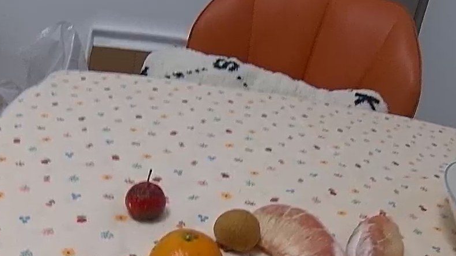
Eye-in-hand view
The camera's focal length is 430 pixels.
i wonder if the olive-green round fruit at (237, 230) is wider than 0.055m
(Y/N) N
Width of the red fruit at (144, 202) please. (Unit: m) 0.025
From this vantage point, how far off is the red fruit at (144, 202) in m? 0.261
